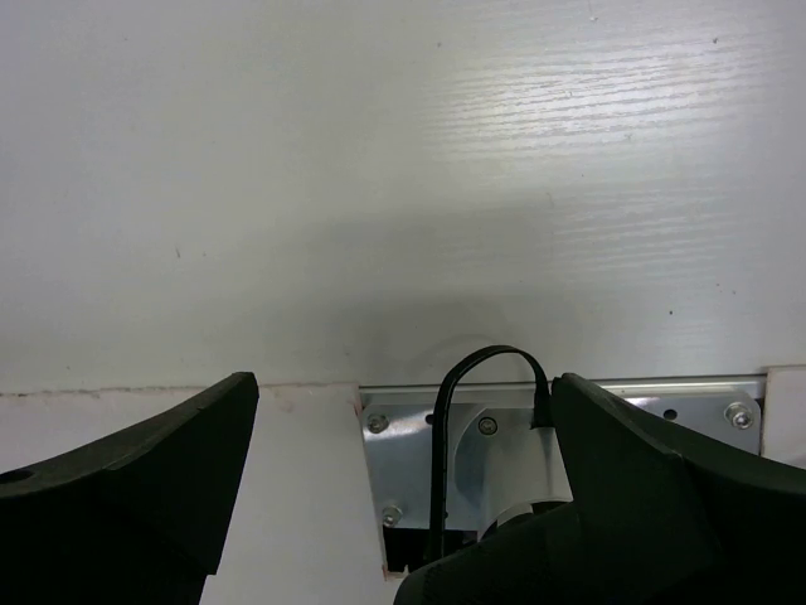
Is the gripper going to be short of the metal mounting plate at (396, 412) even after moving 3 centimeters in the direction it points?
yep
